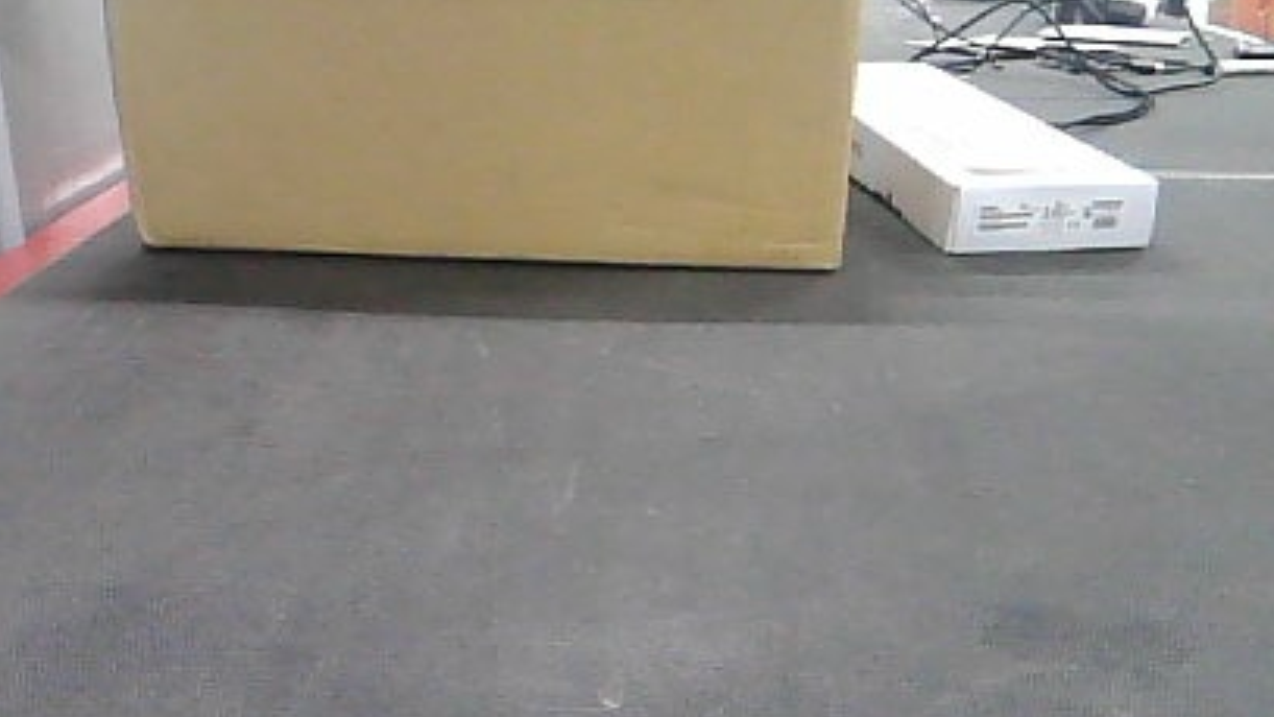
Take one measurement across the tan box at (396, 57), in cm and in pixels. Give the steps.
Actual size ~ 44.6 cm
Edges: (114, 57), (852, 57)
Size in the image = 852 - 114 = 738 px
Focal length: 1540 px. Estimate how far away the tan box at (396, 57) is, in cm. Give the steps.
Depth = focal length * actual size / size in the image = 1540 * 44.6 / 738 = 93.1 cm
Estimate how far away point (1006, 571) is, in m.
0.576
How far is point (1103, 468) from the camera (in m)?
0.676
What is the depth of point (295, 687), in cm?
48.9
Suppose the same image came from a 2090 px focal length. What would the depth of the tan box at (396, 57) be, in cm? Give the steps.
Depth = focal length * actual size / size in the image = 2090 * 44.6 / 738 = 126.3 cm
